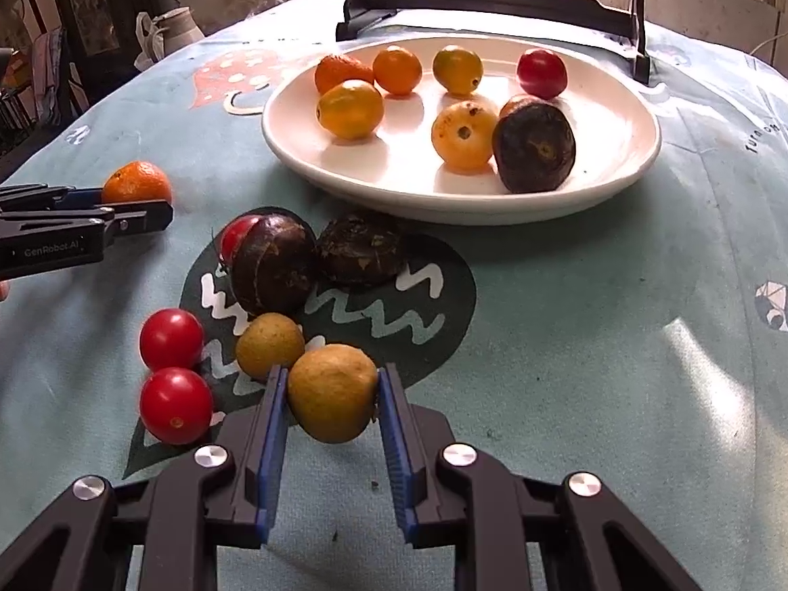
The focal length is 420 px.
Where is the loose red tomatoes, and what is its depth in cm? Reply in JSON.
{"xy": [174, 404], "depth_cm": 13.6}
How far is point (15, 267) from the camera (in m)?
0.137
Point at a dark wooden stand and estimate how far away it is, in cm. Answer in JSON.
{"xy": [491, 0], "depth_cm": 38.5}
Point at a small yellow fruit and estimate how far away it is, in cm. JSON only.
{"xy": [332, 392], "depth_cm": 10.5}
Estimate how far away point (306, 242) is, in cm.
17.5
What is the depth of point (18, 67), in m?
1.852
